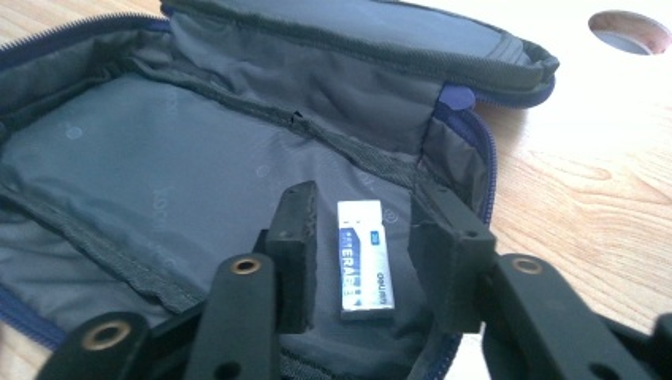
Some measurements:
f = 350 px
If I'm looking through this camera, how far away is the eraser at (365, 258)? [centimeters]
It's roughly 12.1 centimeters from the lens.
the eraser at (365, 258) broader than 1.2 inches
No.
